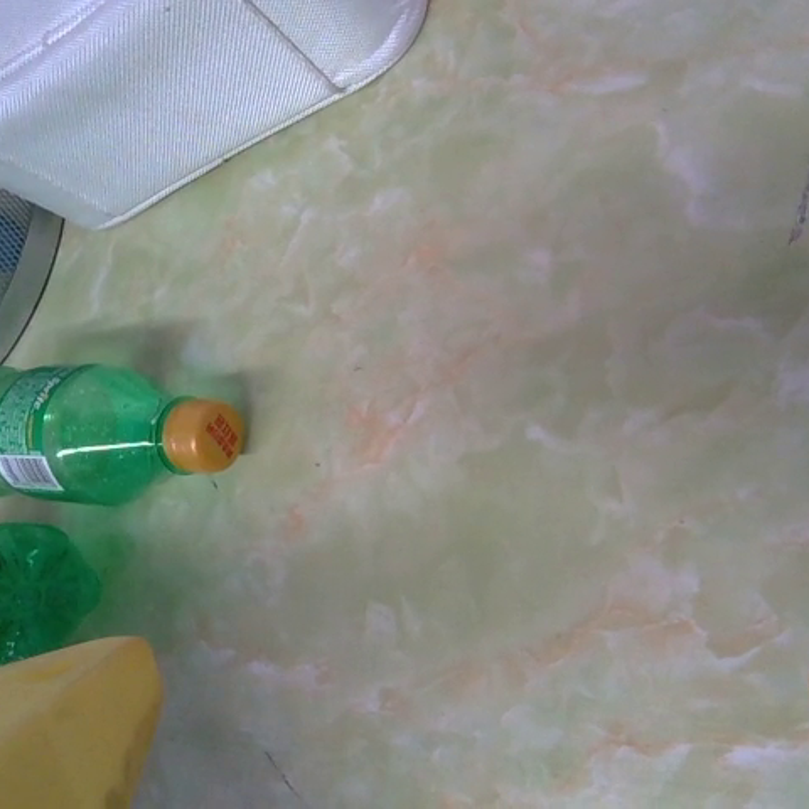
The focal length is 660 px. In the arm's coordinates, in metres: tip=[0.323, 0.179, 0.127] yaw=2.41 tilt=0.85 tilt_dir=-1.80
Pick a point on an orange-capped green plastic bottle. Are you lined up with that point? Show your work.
Orange-capped green plastic bottle: pixel (80, 433)
Where the gripper would land, going straight down: (672, 626)
Gap right in the image ≈ -0.210 m
Gap up in the image ≈ 0.074 m
Image right, in the arm's axes = (cos(yaw), sin(yaw)) = (cos(2.41), sin(2.41)) = (-0.744, 0.668)
Image up, in the arm's axes = (-sin(yaw), cos(yaw)) = (-0.668, -0.744)
Move = gap right * image right + gap up * image up = -0.210 * (-0.744, 0.668) + 0.074 * (-0.668, -0.744) = (0.107, -0.195) m
Goal = tip + move = (0.323, 0.179) + (0.107, -0.195) = (0.430, -0.016) m
Length of the move = sqrt(0.107^2 + (-0.195)^2) = 0.222 m
Lined up (within 0.02 m)? 0.222 >= 0.02, so no
